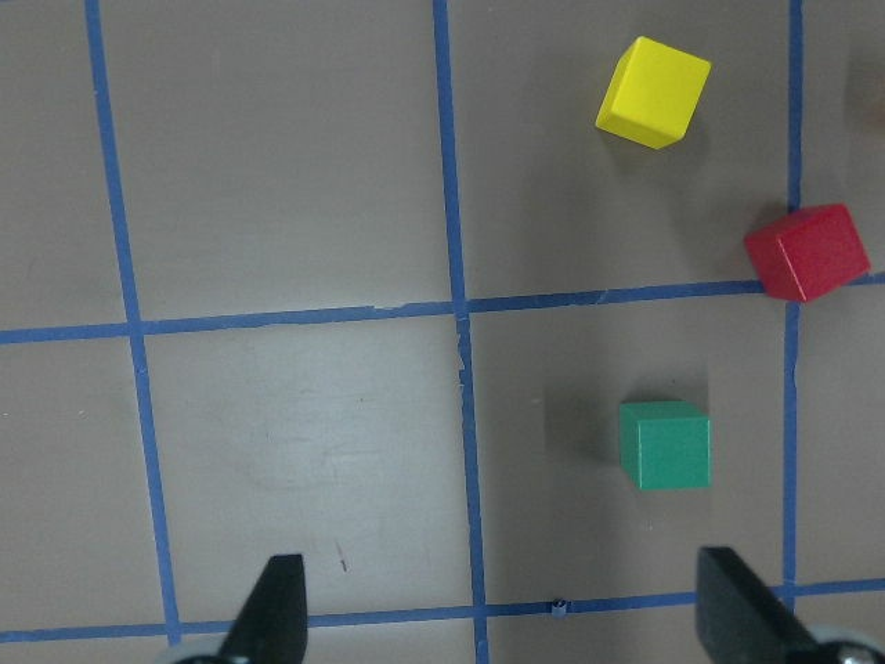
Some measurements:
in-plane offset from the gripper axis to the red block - 21.8 centimetres right; 7.9 centimetres up
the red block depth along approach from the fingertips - 26.5 centimetres
